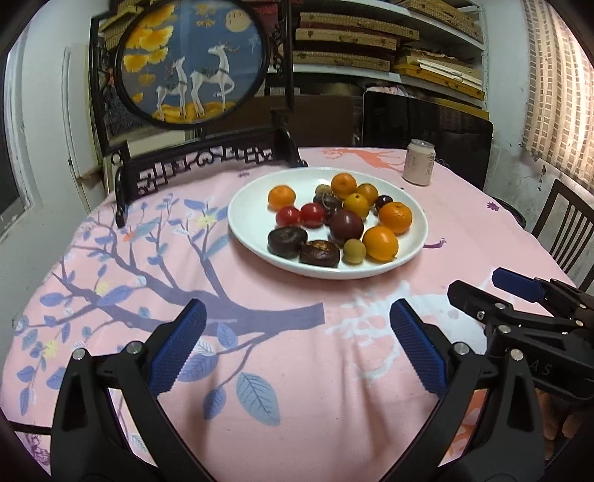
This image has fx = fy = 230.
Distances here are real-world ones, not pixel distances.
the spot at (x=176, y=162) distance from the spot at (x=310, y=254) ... 0.343 meters.
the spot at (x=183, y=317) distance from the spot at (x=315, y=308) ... 0.132 meters.
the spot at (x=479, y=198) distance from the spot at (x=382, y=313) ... 0.407 meters.
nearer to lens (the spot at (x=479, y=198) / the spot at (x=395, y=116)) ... The spot at (x=479, y=198).
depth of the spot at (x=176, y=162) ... 0.388 meters.
